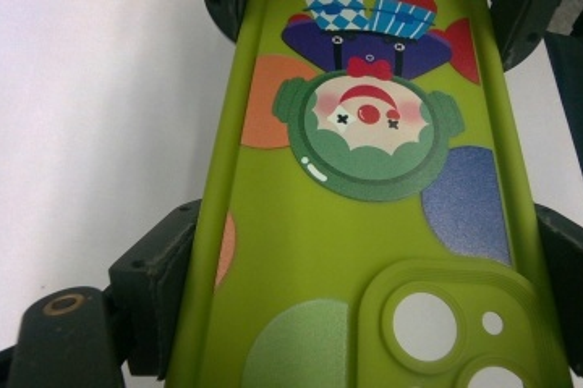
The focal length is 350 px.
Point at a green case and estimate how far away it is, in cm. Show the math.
Pixel: (368, 280)
Endpoints: (204, 194), (528, 194)
Size in the image = 528 - 204 = 324 px
Physical size: about 6.8 cm
Distance = focal length * physical size / size in the image = 350 * 6.8 / 324 = 7.3 cm
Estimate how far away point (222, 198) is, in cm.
7.2
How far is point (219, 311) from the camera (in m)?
0.065
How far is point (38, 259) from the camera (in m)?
0.150
